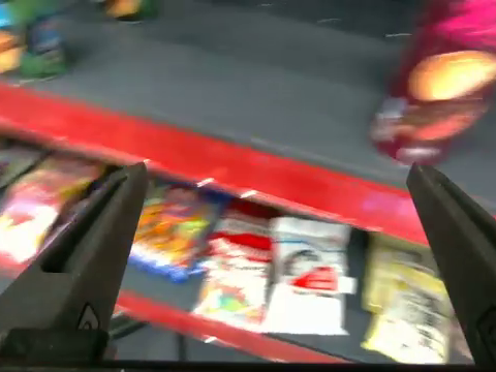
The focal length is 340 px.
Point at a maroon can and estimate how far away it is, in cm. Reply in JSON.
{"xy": [476, 36], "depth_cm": 20.9}
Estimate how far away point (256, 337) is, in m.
0.58
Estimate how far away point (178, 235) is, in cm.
66.0
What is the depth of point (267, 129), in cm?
29.6
